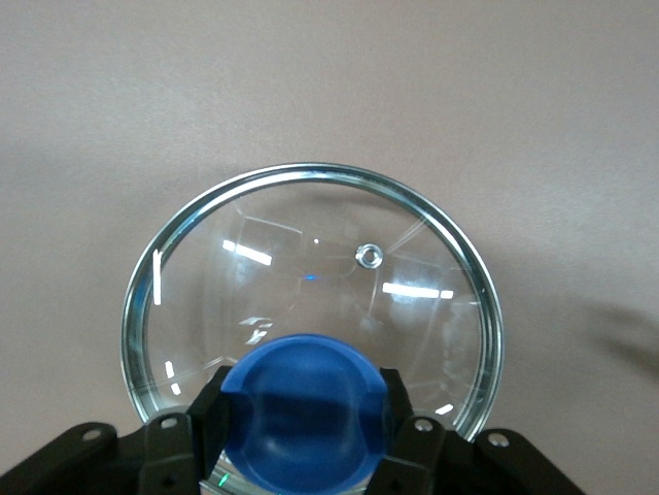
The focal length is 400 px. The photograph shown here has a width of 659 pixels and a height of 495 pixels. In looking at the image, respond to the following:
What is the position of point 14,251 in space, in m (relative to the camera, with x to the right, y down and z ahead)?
(-0.187, -0.001, 0.233)

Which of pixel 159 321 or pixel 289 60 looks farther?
pixel 289 60

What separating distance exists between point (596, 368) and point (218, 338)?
22.9cm

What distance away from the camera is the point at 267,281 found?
0.666ft

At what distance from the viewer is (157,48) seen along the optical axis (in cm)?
22.1

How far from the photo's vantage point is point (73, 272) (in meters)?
0.235

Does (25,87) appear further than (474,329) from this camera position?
Yes

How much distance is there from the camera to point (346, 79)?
22.4 centimetres

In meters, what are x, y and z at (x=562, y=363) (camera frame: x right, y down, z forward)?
(0.143, 0.069, 0.246)

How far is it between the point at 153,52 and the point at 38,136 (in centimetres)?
8.2

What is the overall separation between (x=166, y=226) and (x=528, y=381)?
0.227 metres

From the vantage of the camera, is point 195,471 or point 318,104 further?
point 318,104

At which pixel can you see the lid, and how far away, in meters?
(309, 309), 0.204 meters

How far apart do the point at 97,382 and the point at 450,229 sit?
22.7cm

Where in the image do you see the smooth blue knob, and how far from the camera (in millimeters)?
(305, 407), 136 millimeters

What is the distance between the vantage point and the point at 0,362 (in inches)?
9.49

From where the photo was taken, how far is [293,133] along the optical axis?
22.7 centimetres

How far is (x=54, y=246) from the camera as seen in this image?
0.233 metres

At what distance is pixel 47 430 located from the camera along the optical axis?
247 millimetres
